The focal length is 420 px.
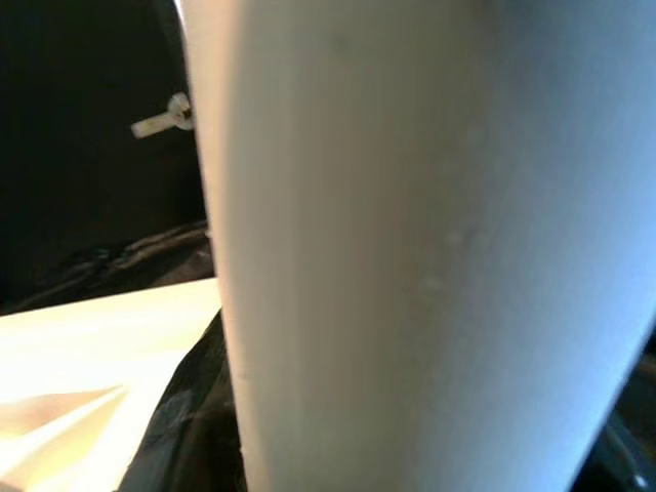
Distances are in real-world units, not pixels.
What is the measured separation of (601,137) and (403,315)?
0.103 ft

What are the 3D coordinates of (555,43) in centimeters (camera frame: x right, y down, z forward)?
(2.4, -2.1, 4.3)

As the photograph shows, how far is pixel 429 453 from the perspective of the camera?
0.064m

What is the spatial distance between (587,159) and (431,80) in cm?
2.0

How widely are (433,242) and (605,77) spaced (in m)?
0.026

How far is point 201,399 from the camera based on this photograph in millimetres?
66

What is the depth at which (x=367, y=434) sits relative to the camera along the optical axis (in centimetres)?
6.4

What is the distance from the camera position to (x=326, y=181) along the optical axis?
52 millimetres

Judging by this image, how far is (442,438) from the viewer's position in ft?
0.205

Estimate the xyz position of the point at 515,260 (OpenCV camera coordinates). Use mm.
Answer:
(23, 2, 51)

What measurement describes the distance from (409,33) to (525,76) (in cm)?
1.4

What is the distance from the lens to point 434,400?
6.0 cm

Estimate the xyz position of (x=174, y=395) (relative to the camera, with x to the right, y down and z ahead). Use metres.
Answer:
(-0.025, 0.025, 0.067)

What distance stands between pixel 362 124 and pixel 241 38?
0.060ft

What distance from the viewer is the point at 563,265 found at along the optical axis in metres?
0.052

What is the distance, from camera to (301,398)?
0.064 metres

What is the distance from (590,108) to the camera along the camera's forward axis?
0.150 feet
